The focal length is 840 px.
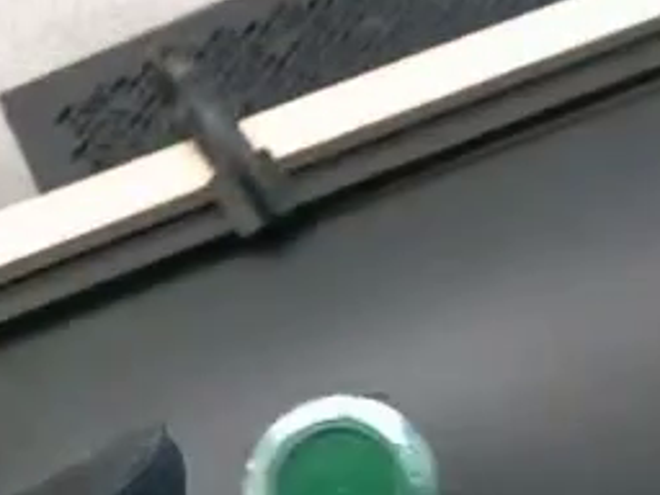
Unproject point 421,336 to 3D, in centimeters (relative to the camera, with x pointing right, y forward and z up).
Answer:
(3.4, 30.9, -3.3)

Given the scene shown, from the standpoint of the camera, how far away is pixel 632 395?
0.983ft

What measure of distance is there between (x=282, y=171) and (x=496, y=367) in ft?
0.35

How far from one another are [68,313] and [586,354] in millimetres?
193

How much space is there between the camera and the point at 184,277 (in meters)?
0.32

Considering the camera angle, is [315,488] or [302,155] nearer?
[315,488]

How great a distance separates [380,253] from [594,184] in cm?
8.9

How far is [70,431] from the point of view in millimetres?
301

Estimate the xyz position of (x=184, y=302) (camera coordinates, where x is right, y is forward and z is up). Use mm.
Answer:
(-54, 316, -21)

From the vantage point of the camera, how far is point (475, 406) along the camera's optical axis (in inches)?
11.82

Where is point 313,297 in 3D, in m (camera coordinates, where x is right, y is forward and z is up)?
(-0.006, 0.315, -0.019)

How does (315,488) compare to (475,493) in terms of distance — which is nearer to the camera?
(315,488)

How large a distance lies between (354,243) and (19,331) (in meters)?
0.13

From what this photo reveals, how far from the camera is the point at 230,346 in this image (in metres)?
0.31

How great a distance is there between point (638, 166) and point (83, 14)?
83.2cm

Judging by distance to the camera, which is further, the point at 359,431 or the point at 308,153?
the point at 308,153

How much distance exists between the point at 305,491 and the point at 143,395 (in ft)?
0.43

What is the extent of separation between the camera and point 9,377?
0.31 meters

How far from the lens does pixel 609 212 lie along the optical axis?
1.056 ft

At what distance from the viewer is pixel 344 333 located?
0.31 meters

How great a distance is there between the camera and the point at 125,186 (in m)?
0.31
